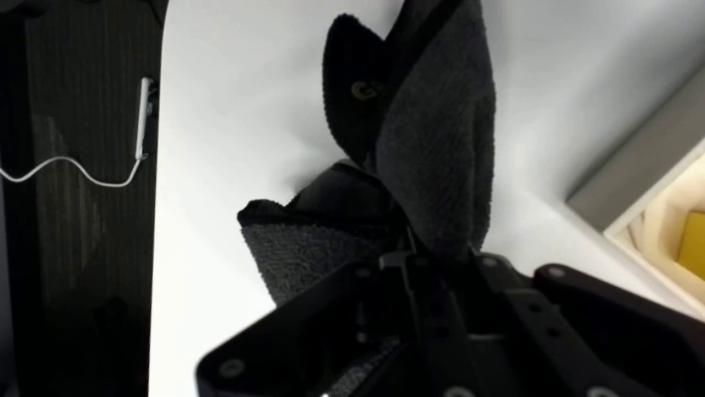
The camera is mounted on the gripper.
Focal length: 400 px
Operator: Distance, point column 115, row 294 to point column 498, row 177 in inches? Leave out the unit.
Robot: 57.1
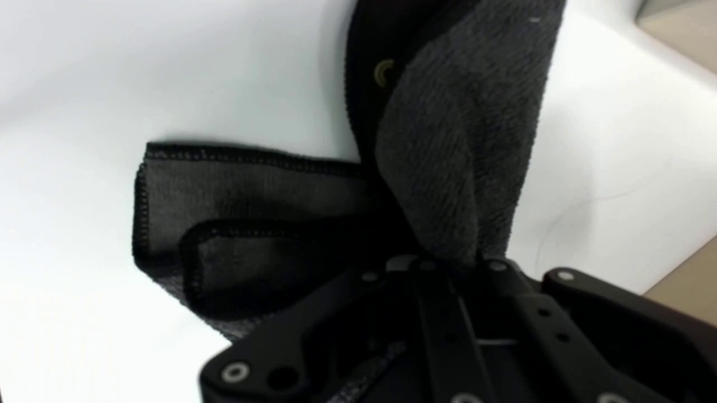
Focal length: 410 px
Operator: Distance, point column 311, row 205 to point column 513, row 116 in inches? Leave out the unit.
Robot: 3.3
